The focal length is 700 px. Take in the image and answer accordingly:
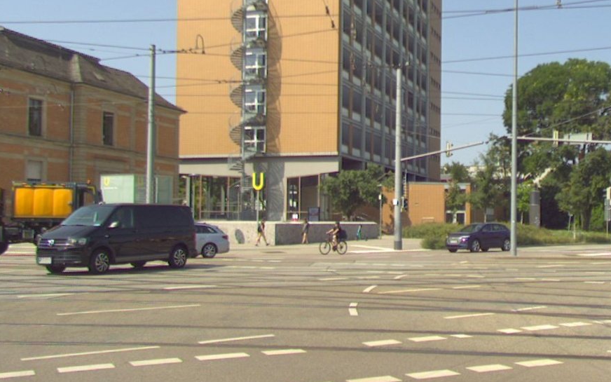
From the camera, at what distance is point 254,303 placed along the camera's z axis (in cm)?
1306

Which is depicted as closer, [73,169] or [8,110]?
[8,110]

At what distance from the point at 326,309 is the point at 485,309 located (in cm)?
288

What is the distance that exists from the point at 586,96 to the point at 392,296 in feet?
223

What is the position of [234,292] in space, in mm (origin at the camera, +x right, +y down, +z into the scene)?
(-1507, 2142, 15476)

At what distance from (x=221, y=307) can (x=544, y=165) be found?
6933cm

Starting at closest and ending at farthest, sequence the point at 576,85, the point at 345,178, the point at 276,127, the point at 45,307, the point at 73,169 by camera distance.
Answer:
the point at 45,307
the point at 73,169
the point at 345,178
the point at 276,127
the point at 576,85

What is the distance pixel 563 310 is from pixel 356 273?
10.2m

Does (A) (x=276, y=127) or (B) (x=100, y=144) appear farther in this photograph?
(A) (x=276, y=127)

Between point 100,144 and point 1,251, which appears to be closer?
point 1,251

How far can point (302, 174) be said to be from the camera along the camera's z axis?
6823 cm

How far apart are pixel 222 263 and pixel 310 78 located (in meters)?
43.4

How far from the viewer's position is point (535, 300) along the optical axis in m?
13.4

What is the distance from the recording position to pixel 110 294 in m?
15.3

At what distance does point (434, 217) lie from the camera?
67.2 metres

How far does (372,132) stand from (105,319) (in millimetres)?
66589

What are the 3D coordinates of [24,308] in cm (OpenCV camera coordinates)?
(-478, 197, 1272)

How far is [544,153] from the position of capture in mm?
72817

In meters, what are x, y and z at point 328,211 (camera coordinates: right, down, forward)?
(2.48, 1.98, 70.23)

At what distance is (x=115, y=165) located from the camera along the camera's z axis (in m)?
55.1

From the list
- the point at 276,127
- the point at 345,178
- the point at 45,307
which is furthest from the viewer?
the point at 276,127

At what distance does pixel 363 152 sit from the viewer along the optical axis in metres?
73.2

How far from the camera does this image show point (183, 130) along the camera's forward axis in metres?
73.4
